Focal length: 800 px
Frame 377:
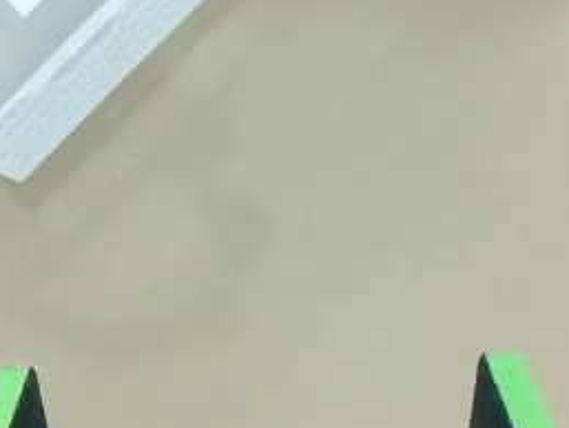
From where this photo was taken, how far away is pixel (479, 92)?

Approximately 0.460 meters.

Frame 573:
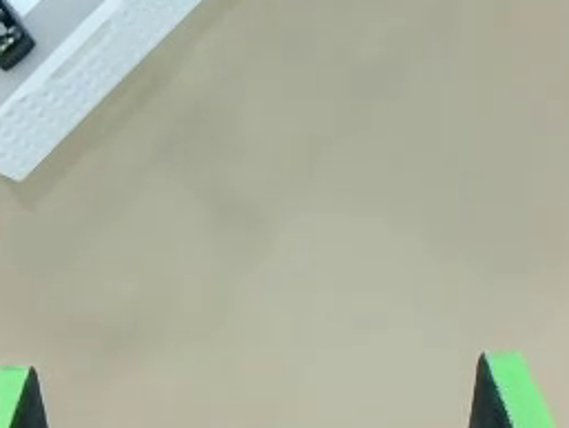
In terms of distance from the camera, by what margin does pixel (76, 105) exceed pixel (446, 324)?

It's 0.092 meters farther away.

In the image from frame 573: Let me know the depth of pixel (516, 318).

Somewhere near 0.415 meters.

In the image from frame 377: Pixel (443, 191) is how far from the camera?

Depth: 0.448 meters.

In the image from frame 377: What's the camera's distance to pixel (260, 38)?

0.513 meters.

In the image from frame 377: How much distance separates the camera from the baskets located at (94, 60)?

Approximately 0.495 meters.

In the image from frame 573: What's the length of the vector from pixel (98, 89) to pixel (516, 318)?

It comes to 0.305 meters.

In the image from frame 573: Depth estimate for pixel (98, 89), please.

0.525 meters or so.

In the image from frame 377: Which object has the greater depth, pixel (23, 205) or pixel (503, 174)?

The more distant is pixel (23, 205).

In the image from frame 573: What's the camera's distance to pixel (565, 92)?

Somewhere near 0.443 meters.

